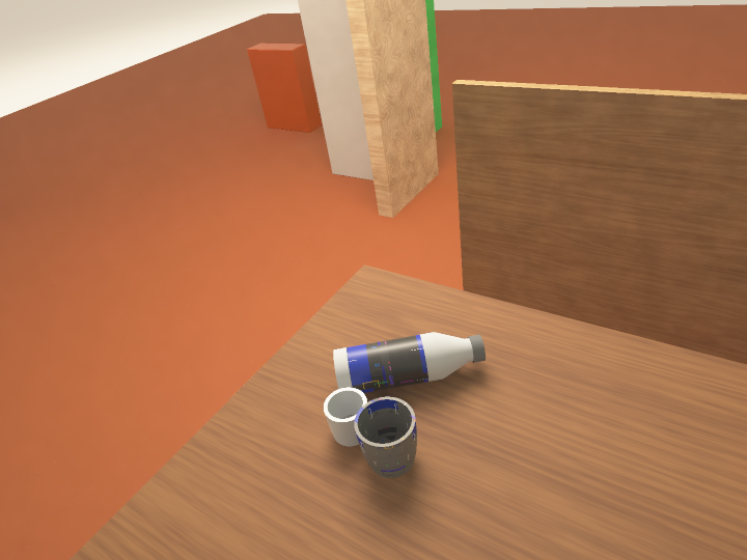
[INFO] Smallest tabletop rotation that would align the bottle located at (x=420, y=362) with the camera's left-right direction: 6 deg
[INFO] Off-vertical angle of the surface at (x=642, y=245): 0 deg
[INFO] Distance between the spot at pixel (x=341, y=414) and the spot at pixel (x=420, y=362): 10.2 cm
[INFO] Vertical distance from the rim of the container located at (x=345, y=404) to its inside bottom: 3.7 cm
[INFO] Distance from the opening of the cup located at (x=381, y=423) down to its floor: 5.1 cm
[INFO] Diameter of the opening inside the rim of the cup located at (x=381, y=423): 5.2 cm
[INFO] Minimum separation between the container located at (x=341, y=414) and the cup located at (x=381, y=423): 0.6 cm
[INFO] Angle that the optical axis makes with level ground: 36 deg
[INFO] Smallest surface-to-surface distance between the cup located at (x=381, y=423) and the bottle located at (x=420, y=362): 4.9 cm
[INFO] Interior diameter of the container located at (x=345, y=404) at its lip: 3.7 cm
